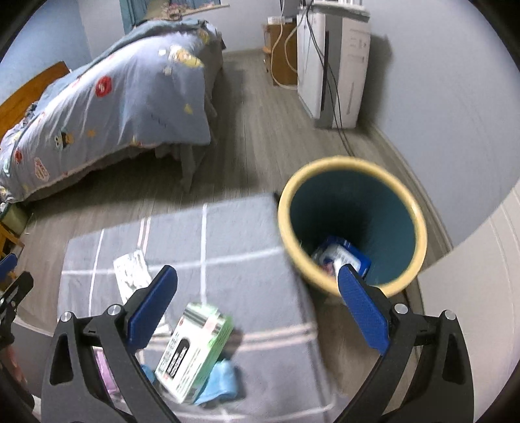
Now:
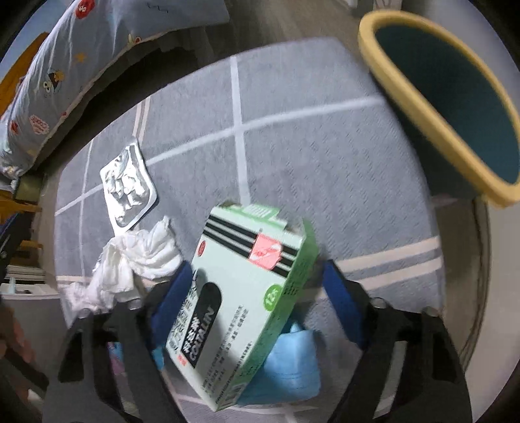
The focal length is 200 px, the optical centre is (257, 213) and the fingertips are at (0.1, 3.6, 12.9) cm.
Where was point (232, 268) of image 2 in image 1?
[195, 332]
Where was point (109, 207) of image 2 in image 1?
[120, 288]
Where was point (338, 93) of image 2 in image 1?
[259, 245]
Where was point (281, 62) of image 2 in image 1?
[231, 219]
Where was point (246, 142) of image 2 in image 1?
[206, 272]
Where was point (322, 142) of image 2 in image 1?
[245, 275]
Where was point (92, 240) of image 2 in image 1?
[102, 305]
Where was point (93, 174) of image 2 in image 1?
[105, 259]
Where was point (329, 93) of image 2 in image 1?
[254, 245]
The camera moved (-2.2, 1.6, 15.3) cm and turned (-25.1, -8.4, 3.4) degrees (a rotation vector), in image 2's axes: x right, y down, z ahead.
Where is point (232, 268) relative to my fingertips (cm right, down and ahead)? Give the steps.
Same point in image 1: (195, 332)
Lens distortion: too large to triangulate
Estimated depth: about 10.7 cm
Right of the camera: about -1.4 cm
Down from the camera: about 3.1 cm
Offset = (right, down, depth) - fingertips = (-1.4, 3.1, 10.7) - (0.1, 3.6, 12.9) = (-1.5, -0.5, -2.2) cm
Between the fingers? maybe
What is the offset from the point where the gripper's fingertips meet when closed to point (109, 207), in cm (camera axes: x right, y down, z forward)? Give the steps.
Same point in image 1: (120, 288)
Lens distortion: too large to triangulate
Estimated depth: about 18.1 cm
Right of the camera: about -16.9 cm
Down from the camera: about -0.7 cm
Offset = (right, down, depth) - fingertips = (-16.9, -0.7, 18.1) - (0.1, 3.6, 12.9) = (-17.0, -4.3, 5.2) cm
Between the fingers? no
